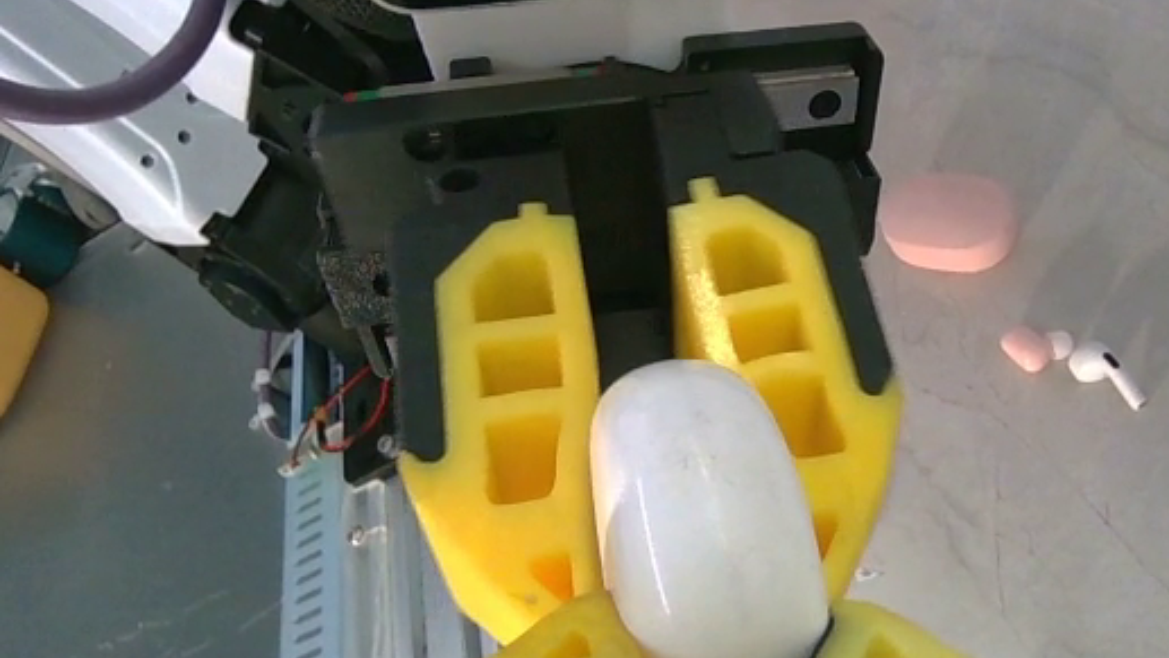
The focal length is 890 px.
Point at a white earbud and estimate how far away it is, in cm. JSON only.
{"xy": [1093, 362], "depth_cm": 34.4}
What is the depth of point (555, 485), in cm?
10.8
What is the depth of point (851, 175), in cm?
16.4
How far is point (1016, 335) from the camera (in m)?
0.363
